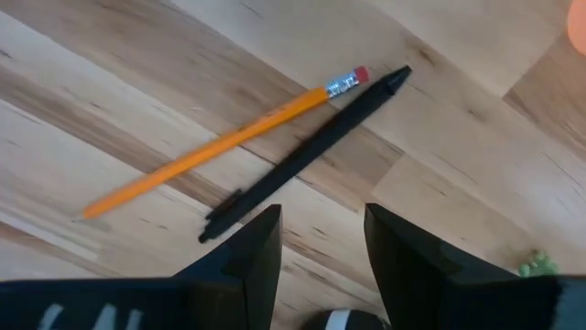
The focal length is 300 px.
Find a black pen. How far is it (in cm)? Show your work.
Position in the image: (241, 202)
Edges: (200, 235), (410, 68)
Span in the image = sqrt((410 - 200)^2 + (235 - 68)^2) = 268 px
Real span ≈ 14.6 cm
Distance = focal length * real span / span in the image = 300 * 14.6 / 268 = 16.3 cm
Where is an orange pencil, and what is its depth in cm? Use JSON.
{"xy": [318, 95], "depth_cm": 13.6}
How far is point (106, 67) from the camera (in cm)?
14.0
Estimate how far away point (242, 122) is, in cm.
14.7
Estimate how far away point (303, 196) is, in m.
0.162
